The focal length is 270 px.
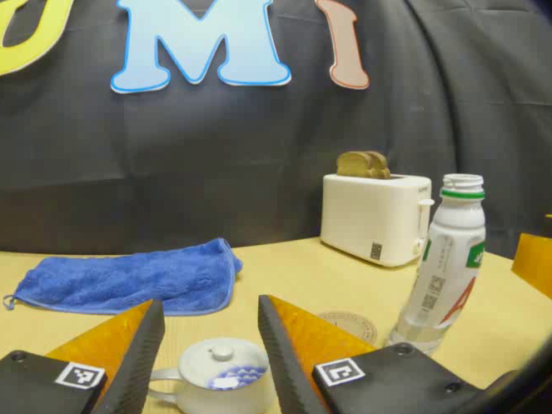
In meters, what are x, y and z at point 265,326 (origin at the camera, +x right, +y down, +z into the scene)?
(-0.002, 0.072, 0.131)

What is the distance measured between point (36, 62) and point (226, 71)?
0.51m

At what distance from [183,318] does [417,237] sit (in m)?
0.44

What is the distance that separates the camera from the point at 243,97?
22.63 inches

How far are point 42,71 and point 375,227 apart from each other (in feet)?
2.86

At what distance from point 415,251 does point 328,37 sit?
25.76 inches

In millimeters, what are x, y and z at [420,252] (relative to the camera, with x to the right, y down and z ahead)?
(299, 108, 483)

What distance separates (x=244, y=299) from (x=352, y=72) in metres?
0.69

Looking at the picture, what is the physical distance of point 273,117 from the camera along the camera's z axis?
60.6 cm

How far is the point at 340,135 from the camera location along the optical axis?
0.67m

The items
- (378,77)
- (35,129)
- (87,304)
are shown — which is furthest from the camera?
(378,77)

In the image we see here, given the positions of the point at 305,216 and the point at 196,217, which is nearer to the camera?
the point at 196,217

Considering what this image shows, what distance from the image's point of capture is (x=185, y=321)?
1.109ft

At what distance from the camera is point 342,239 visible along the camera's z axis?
0.61 meters

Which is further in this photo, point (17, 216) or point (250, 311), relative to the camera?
point (17, 216)

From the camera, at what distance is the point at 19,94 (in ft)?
1.24

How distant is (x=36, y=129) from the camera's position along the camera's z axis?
1.379 feet

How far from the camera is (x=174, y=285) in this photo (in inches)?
15.36

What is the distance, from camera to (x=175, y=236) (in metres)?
0.60

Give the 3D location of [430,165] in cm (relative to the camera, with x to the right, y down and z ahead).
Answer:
(42.6, -11.1, 63.3)

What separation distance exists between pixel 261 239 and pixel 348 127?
0.40 m

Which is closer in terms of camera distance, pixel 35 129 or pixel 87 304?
pixel 87 304

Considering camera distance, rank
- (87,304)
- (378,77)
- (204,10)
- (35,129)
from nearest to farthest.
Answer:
1. (87,304)
2. (35,129)
3. (204,10)
4. (378,77)
